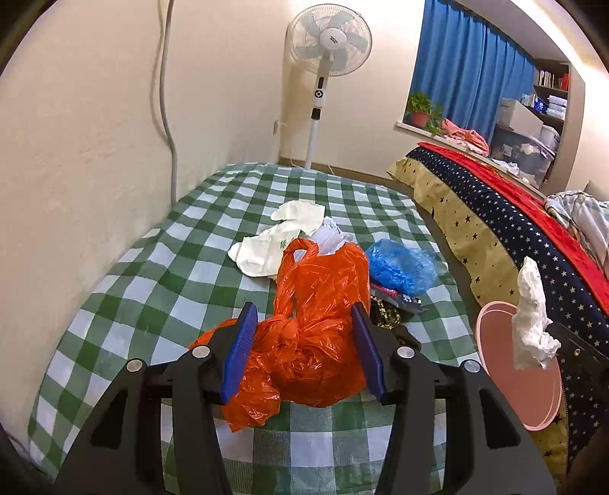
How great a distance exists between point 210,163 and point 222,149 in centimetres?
7.2

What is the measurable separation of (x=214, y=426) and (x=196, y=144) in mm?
466

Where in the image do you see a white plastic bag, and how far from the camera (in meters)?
(278, 240), 0.269 meters

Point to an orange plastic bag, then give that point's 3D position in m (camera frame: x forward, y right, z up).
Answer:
(316, 328), at (0.108, 0.006, -0.038)

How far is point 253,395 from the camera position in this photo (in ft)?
0.299

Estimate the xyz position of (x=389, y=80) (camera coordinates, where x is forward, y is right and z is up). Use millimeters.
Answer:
(1151, 542, 1084)

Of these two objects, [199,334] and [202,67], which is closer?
[199,334]

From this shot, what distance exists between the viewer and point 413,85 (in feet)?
5.220

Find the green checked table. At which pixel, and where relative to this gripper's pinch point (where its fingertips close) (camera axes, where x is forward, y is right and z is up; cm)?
(126, 305), offset (4.3, -17.2, -2.0)

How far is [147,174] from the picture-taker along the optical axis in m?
0.269

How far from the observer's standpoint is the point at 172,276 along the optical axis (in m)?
0.224

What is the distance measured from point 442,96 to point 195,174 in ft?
7.700

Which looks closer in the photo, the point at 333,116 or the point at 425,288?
the point at 425,288

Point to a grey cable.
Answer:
[163, 108]

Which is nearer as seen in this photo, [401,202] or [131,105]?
[131,105]

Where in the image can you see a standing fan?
[327, 69]

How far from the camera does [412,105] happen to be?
138.5 cm

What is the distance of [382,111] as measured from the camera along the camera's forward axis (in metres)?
1.291

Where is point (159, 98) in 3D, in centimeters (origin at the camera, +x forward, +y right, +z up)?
(23.2, -20.4, 21.2)

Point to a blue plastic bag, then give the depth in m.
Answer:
[400,267], 0.292 m

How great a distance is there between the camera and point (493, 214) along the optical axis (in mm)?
456

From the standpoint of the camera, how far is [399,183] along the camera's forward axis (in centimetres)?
111.2
